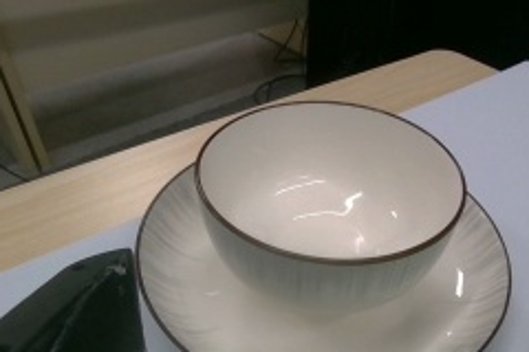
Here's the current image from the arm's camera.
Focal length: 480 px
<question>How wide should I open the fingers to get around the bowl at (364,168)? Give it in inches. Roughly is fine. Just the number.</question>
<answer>4</answer>
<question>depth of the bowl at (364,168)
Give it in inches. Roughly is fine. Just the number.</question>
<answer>10</answer>
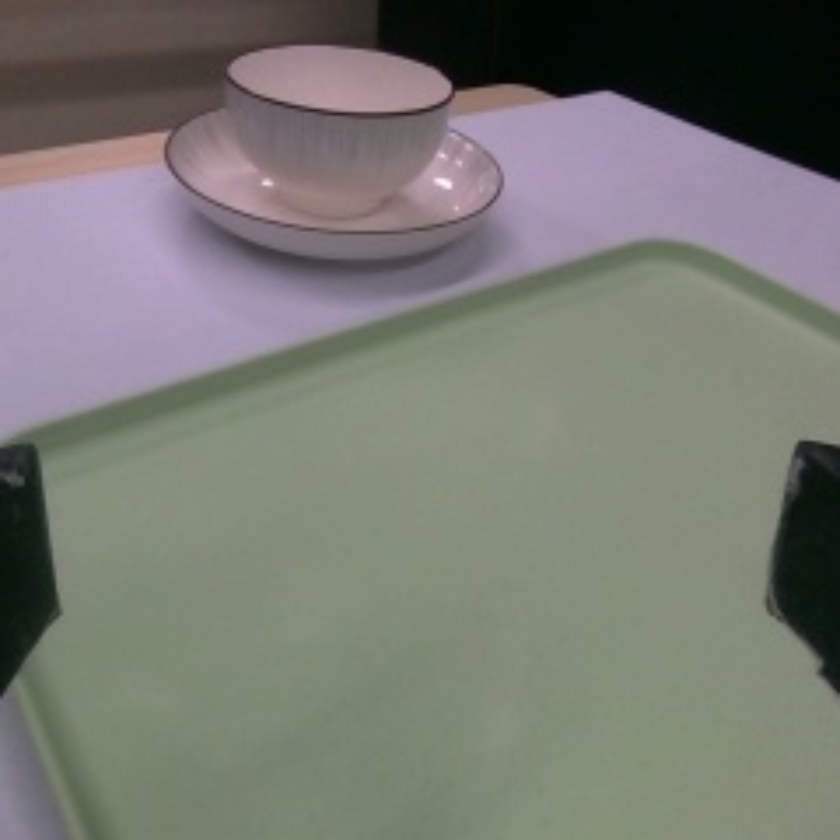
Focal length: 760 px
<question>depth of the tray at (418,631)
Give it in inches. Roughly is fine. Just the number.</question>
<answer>8</answer>
